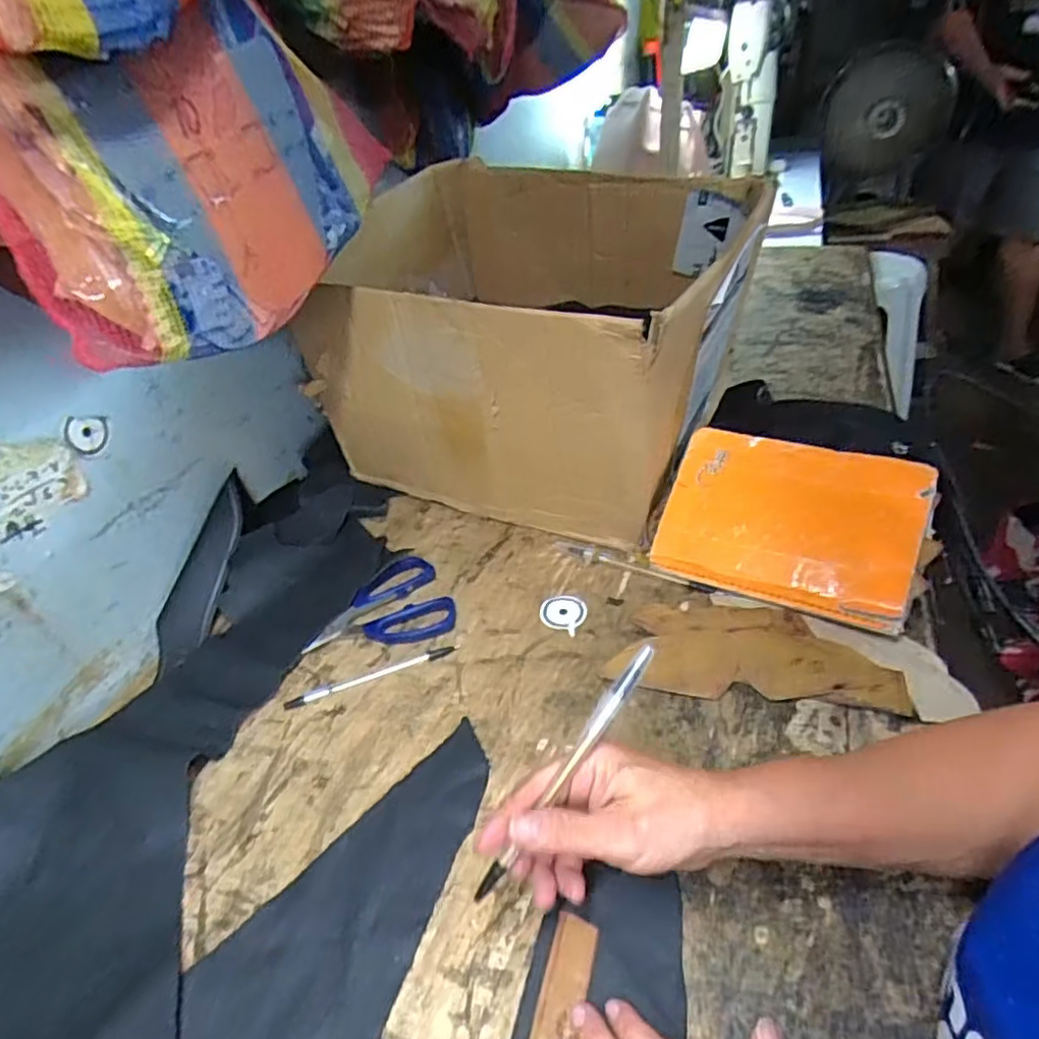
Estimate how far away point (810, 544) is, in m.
0.539
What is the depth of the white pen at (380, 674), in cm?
52.1
